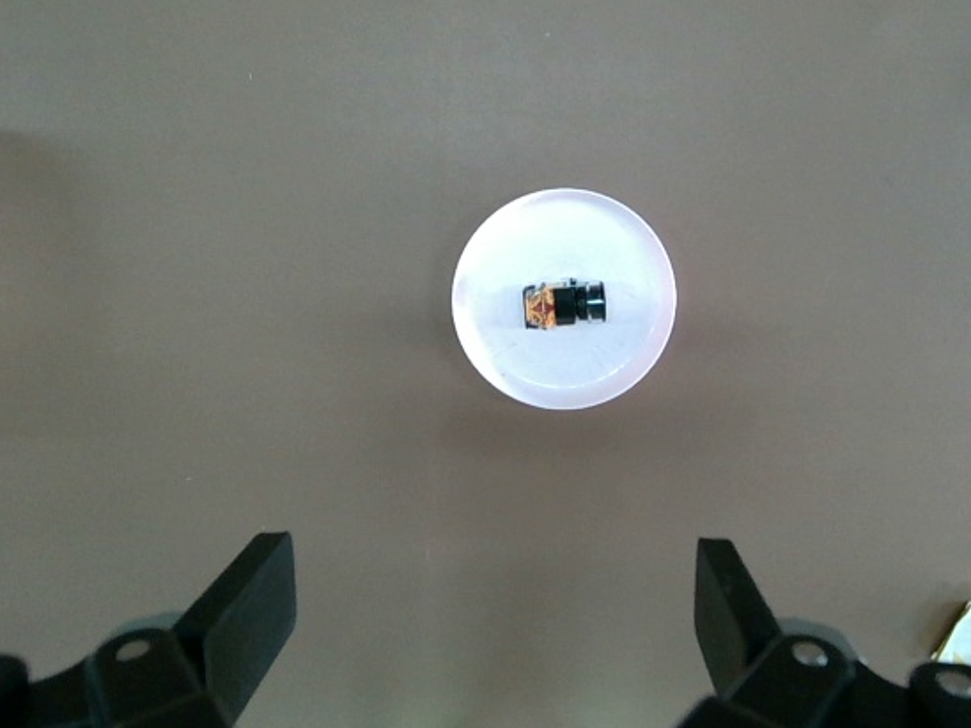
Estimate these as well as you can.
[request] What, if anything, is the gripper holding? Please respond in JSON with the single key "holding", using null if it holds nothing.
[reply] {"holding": null}
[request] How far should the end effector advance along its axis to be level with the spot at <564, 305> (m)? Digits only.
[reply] 0.398
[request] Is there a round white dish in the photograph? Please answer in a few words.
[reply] Yes, there is.
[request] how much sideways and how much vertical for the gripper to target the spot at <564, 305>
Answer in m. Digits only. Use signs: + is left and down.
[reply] -0.029, -0.014
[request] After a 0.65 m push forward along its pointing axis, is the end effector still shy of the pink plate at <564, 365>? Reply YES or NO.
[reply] NO
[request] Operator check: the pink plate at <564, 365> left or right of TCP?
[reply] right
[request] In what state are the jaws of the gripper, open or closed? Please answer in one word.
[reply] Open
